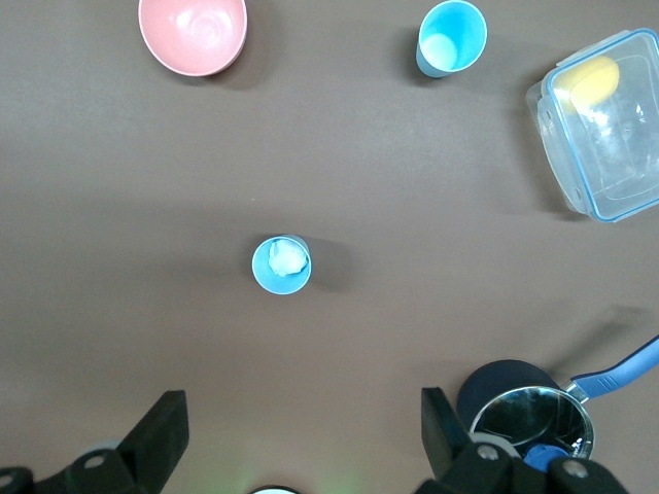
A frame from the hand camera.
Operator: Checking: how far is pixel column 438, row 43 from my camera right now?
Robot: Approx. 52.2 cm
Operator: Range to pixel column 351, row 174?
Robot: Approx. 56.5 cm
Operator: In this picture, how far from the camera is pixel column 469, row 256?
Robot: Approx. 58.1 cm
Operator: What's the z-distance of pixel column 605, row 69 from the camera?
Robot: Approx. 46.8 cm
Operator: Tell me the distance between the camera and pixel column 362, row 83.
Robot: Approx. 53.9 cm
Operator: What's the depth to pixel column 20, row 311?
Robot: Approx. 63.1 cm
Operator: how far away is pixel column 59, row 447 from the camera in this shot
Robot: Approx. 68.2 cm
